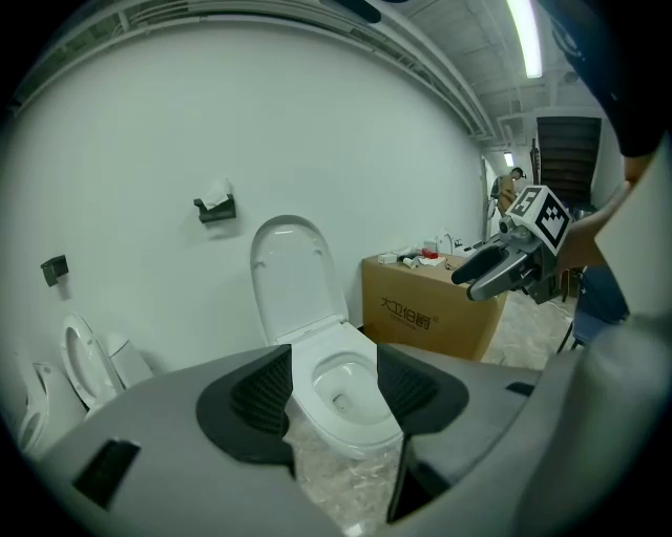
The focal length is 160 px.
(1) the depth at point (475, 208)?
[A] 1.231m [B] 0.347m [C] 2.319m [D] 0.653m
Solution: C
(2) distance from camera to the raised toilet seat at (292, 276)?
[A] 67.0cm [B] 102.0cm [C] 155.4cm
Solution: A
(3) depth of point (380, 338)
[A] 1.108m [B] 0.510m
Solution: A
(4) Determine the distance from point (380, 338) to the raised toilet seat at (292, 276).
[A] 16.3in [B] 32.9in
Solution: B
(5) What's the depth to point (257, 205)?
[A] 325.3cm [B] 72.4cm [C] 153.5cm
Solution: B
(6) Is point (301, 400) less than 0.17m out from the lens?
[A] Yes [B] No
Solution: B
